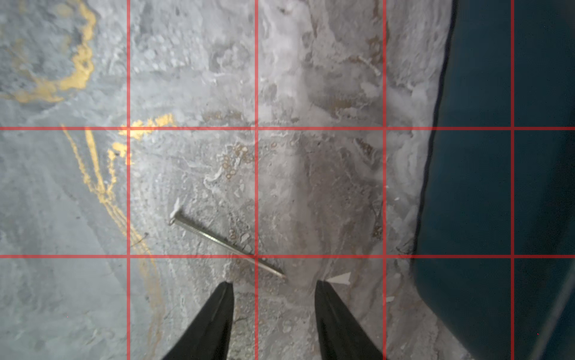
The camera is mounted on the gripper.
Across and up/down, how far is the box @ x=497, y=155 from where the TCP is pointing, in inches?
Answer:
3.6 inches to the right, 2.3 inches up.
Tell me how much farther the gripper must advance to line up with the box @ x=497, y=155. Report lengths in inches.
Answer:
Around 0.7 inches.
